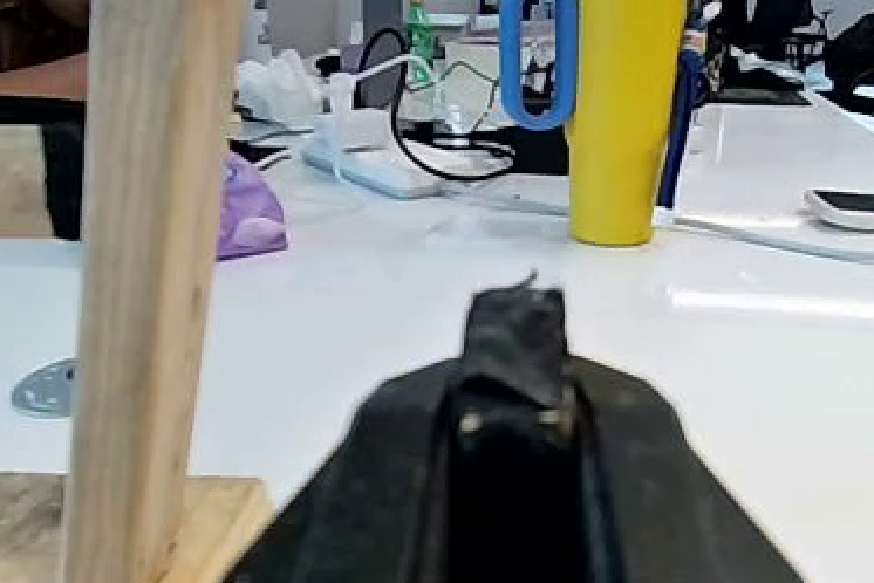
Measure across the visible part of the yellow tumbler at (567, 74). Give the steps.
Real size ≈ 12.1 cm
Endpoints: (501, 62), (674, 94)
Size in the image = √((674 − 501)² + (94 − 62)²) = 176 px
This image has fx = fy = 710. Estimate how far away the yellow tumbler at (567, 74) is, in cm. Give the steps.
Distance from the camera = focal length × real size / size in the image = 710 × 12.1 / 176 = 48.8 cm
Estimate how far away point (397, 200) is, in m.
0.538
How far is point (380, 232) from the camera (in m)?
0.472
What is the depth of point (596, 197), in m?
0.490
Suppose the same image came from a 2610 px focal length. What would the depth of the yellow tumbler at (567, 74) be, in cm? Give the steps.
Distance from the camera = focal length × real size / size in the image = 2610 × 12.1 / 176 = 179.4 cm
